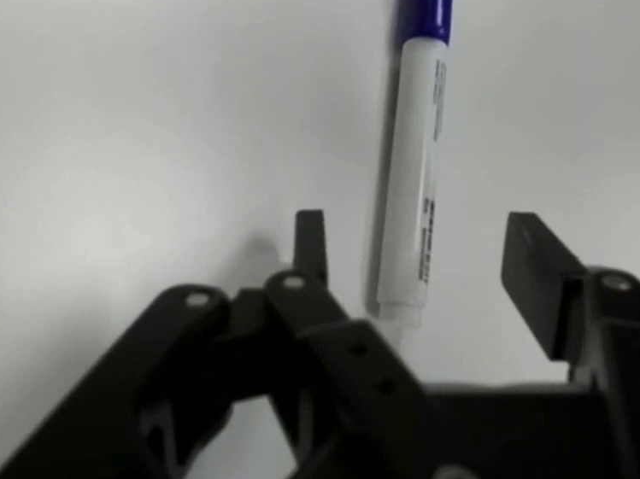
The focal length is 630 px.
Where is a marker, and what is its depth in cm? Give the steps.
Pixel: (419, 114)
Edge pixels: (393, 131), (440, 135)
Apparent size = √((440 - 393)² + (135 - 131)²) = 47 px
Actual size ≈ 1.6 cm
Distance = focal length · actual size / apparent size = 630 · 1.6 / 47 = 21.4 cm
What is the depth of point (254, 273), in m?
0.176
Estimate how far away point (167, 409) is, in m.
0.095
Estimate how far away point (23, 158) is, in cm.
15.3
